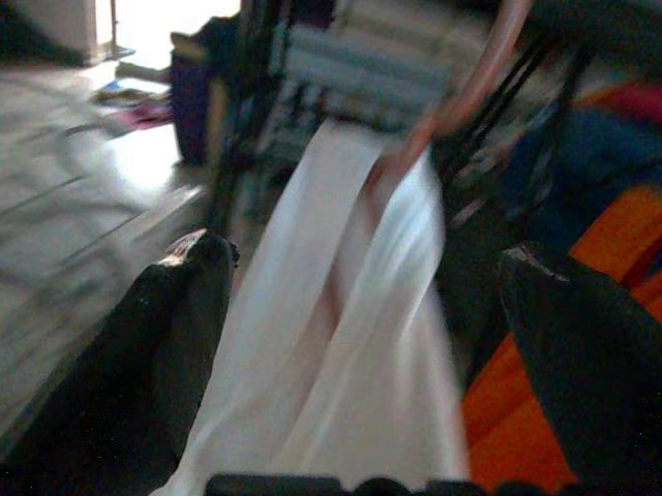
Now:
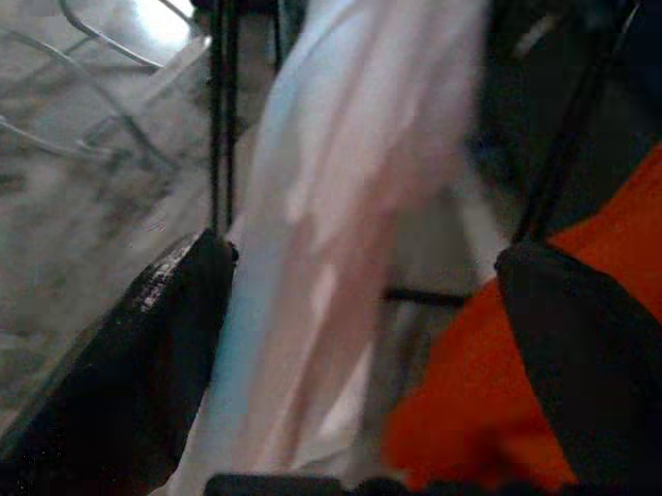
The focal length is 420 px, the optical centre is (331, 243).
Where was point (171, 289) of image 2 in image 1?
on the gripper
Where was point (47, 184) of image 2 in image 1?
[7, 309]
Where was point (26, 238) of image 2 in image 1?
out of view
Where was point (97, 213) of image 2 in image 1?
[56, 341]
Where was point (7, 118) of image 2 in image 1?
out of view
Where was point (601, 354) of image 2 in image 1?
on the gripper
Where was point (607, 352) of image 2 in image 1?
on the gripper
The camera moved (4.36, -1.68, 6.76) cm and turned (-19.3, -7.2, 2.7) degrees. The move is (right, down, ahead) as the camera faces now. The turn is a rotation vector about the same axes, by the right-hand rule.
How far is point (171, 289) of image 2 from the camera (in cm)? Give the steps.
In image 1: it moves with the camera, so can't triangulate
Depth by eye ~ 6.9 cm
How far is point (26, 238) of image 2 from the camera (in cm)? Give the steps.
In image 1: out of view, so can't triangulate
Depth by eye ~ 83.3 cm
